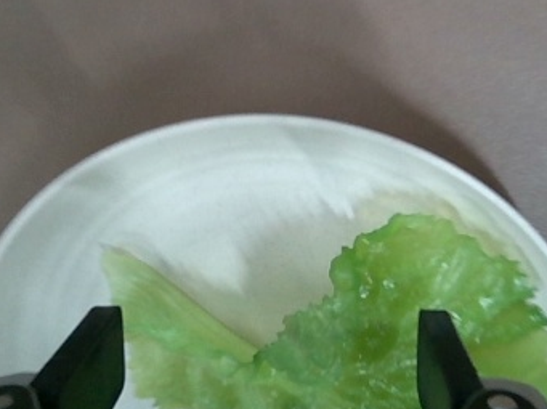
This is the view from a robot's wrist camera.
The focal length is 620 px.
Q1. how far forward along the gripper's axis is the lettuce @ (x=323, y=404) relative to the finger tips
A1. Roughly 6.1 centimeters.

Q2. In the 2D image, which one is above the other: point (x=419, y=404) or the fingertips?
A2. The fingertips appear above point (x=419, y=404) in the 2D image.

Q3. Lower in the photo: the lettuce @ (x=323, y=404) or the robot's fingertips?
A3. In the photo, the lettuce @ (x=323, y=404) appears lower than the robot's fingertips.

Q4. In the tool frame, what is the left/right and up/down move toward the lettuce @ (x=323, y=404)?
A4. To line the gripper up with the lettuce @ (x=323, y=404) in its own frame, it should move 1.6 centimeters to the right and 4.9 centimeters down.

